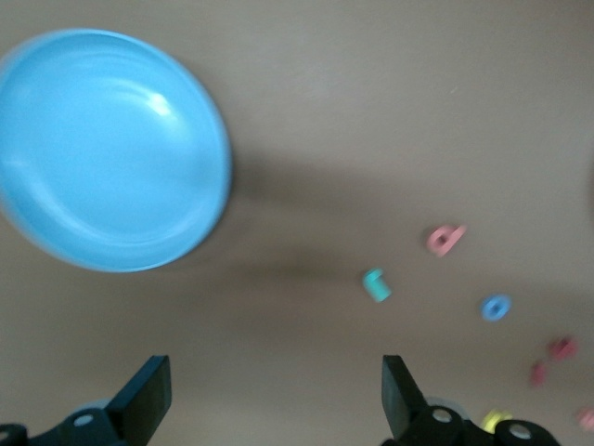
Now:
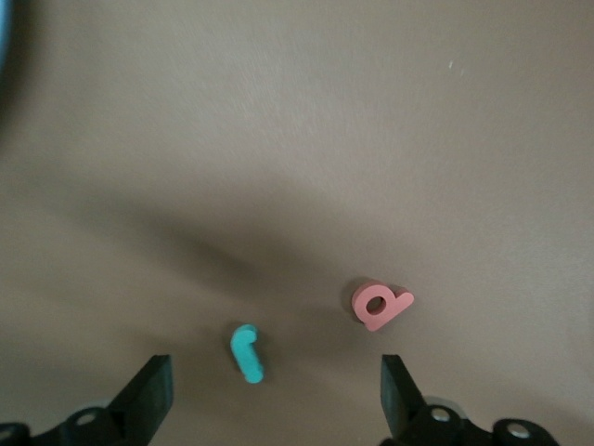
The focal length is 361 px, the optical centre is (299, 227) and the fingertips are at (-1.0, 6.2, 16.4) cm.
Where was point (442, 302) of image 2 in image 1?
[481, 229]
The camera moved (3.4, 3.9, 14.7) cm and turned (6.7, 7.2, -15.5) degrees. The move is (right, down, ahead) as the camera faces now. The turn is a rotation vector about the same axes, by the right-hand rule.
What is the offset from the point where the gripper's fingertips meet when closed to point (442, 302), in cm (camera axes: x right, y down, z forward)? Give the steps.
Same point in image 1: (481, 229)
Lens distortion: small
Without the rotation = (481, 229) rotated by (-6.7, -7.2, 15.5) degrees = (418, 311)
Shift in x = 418 - 442 = -24 px
Pixels from centre = 418 - 299 = 119 px
Depth = (focal length * move right - pixels from centre * move ahead) / shift = (361 * 3.4 - 119 * 14.7) / (-24) = (1227.4 - 1749.3) / (-24) = -521.9 / (-24) = 21.7 cm
Right of the camera = (x - centre x) * depth / focal length = (442 - 299) * 21.7 / 361 = 8.6 cm
Down from the camera = (y - centre y) * depth / focal length = (302 - 227) * 21.7 / 361 = 4.5 cm
Offset = (right, down, depth) - fingertips = (8.6, 4.5, 21.7) - (-1.0, 6.2, 16.4) = (9.6, -1.7, 5.3) cm
Would the fingertips close on that exact spot? no
